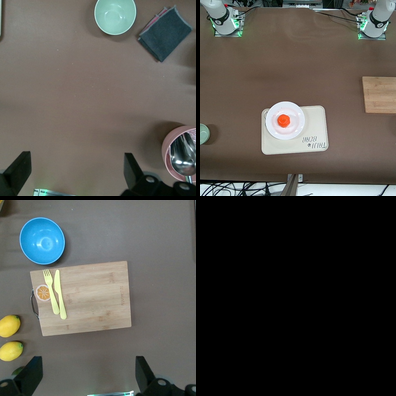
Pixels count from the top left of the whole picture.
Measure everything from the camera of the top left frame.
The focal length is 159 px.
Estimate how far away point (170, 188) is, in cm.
10.3
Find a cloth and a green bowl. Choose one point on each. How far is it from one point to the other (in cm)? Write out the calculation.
Cloth: pixel (165, 32), depth ≈ 51.1 cm
Green bowl: pixel (115, 16), depth ≈ 50.3 cm
Offset across the image ≈ 17.0 cm
Depth offset = 51.1 - 50.3 = 0.8 cm
Distance = √(offset across the image² + depth offset²) = √(17.0² + 0.8²) = 17.0 cm
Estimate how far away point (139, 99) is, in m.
0.568
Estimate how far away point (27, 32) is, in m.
0.515
